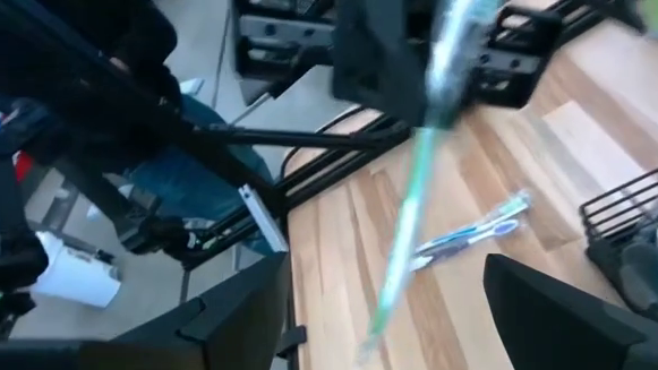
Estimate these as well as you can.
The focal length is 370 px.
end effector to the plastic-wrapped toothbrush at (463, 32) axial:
5 centimetres
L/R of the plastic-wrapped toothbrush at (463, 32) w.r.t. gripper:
Right
